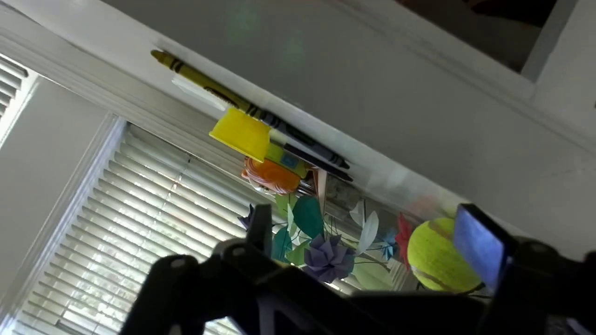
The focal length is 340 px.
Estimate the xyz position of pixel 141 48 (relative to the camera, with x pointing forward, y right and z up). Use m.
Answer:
(0.273, -0.127, 0.098)

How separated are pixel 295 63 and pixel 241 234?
51.3cm

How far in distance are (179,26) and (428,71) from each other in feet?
0.478

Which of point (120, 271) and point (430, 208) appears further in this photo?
point (120, 271)

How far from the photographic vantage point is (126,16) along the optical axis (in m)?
0.193

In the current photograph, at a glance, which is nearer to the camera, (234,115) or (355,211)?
(234,115)

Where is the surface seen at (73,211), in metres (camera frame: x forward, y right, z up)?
(0.615, -0.408, -0.074)

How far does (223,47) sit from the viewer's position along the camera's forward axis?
0.193 m

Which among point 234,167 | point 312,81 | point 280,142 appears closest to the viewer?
point 312,81

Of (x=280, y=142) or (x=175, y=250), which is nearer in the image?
(x=280, y=142)

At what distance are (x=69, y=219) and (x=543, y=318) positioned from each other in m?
0.717

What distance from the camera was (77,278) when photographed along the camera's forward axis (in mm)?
632

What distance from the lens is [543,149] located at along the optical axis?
20.7 cm

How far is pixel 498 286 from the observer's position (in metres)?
0.090

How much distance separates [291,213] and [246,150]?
0.139 m

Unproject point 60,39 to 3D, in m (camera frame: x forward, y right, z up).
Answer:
(0.599, -0.421, 0.230)

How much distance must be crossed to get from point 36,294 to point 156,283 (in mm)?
705

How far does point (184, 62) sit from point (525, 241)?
0.218 m

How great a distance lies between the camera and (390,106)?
0.200 meters

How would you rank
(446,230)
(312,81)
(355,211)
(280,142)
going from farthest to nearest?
1. (355,211)
2. (280,142)
3. (446,230)
4. (312,81)

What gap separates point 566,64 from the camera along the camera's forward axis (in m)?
0.235

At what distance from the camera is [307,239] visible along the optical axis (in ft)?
1.343

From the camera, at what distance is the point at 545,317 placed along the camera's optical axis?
3.11 inches
